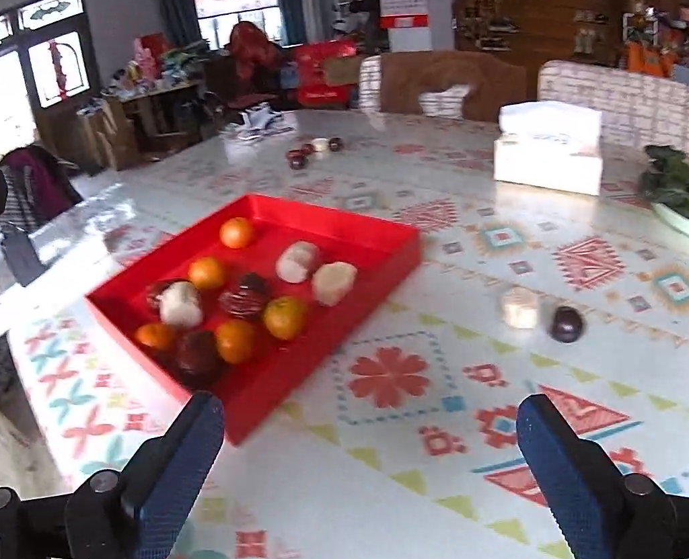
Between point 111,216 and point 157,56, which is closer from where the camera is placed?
point 111,216

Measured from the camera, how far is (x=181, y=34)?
471.9cm

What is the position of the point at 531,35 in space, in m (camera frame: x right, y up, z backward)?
(1.679, 2.265, -3.031)

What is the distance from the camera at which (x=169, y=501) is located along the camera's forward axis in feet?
0.236

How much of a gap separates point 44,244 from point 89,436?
509mm

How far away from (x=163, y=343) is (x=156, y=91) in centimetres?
412.6

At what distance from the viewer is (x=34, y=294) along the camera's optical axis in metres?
0.413

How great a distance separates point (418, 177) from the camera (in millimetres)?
537

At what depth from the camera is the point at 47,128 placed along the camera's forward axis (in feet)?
12.362

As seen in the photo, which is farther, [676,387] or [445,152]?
[445,152]

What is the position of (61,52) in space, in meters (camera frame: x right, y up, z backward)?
(-3.502, 2.753, -3.593)

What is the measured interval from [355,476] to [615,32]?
123.07 inches

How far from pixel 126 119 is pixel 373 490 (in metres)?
4.623

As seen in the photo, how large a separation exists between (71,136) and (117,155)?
1044 mm

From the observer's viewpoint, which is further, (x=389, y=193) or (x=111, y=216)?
(x=111, y=216)

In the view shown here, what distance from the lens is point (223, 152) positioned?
2.626 ft

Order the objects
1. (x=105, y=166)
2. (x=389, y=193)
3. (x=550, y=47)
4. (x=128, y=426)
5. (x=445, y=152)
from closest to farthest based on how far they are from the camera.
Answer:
(x=128, y=426), (x=389, y=193), (x=445, y=152), (x=550, y=47), (x=105, y=166)

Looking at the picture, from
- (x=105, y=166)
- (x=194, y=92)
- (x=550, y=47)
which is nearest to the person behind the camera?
(x=550, y=47)

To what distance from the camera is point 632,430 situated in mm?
192

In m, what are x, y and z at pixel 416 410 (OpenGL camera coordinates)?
(0.043, -0.080, -0.239)

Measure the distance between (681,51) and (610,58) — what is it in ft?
1.843

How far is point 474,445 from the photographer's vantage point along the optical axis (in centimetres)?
21.2

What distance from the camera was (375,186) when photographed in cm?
53.3
